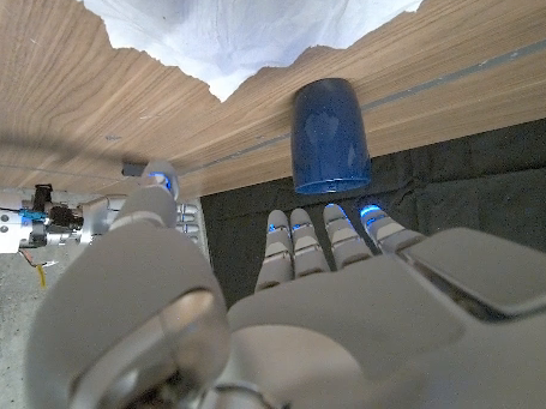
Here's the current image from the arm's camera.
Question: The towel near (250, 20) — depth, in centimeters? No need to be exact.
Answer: I'd estimate 20 centimeters.

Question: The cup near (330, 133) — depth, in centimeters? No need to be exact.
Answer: I'd estimate 28 centimeters.

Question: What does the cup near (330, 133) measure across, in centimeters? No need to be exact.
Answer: Roughly 8 centimeters.

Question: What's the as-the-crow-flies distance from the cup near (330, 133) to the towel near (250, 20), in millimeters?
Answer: Just about 131 millimeters.

